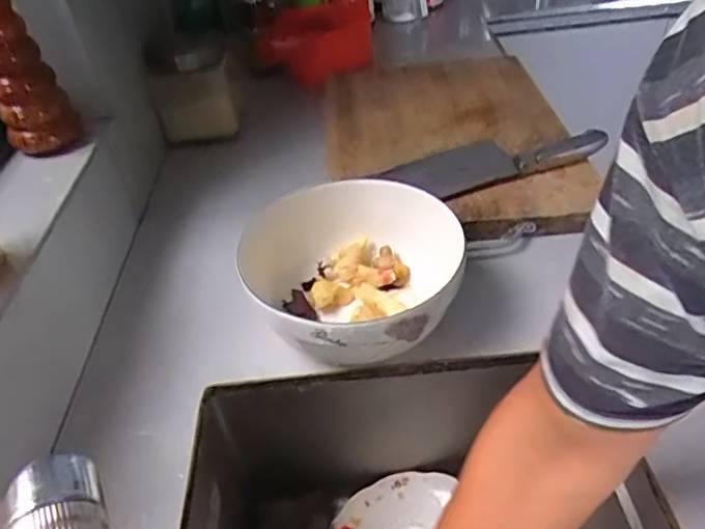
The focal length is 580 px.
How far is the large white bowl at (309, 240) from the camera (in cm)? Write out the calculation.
Edge pixels: (237, 272), (465, 272)
Real size ≈ 21.5 cm
Size in pixels = 465 − 237 = 228 px
Distance = focal length × real size ÷ size in pixels = 580 × 21.5 ÷ 228 = 54.7 cm
